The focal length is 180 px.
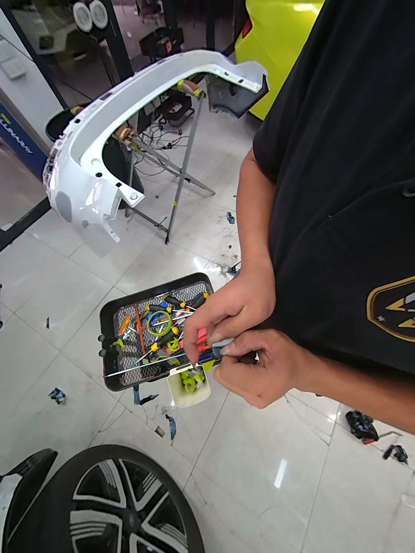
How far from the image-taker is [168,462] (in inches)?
41.73

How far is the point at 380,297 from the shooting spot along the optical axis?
159 mm

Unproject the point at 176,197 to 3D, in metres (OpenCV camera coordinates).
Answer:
(-0.249, -0.645, 1.505)

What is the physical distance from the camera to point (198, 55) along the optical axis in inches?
47.34

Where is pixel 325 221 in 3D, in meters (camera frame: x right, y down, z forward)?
(0.116, -0.053, 0.181)

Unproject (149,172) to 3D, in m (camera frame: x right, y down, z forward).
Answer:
(-0.688, -1.229, 2.174)

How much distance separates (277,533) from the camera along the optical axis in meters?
0.927

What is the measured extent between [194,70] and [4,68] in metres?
1.378

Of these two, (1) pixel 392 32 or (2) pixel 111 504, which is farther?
(2) pixel 111 504

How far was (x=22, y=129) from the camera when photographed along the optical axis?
1506mm

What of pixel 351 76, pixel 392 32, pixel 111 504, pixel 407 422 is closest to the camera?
pixel 392 32

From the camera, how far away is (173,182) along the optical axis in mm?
2124

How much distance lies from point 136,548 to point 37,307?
1603mm

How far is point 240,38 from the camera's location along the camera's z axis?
153.9 cm

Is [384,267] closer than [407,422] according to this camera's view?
Yes

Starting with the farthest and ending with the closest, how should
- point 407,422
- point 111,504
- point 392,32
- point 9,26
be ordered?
1. point 9,26
2. point 111,504
3. point 407,422
4. point 392,32

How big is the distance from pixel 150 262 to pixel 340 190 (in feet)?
5.271

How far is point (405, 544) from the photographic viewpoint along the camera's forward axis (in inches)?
35.29

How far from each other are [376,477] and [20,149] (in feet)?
10.480

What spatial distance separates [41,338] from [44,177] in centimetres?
125.5

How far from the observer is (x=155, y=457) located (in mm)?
1059

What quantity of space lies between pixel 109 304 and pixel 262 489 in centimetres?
130.6

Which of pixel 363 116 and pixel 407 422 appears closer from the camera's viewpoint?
pixel 363 116
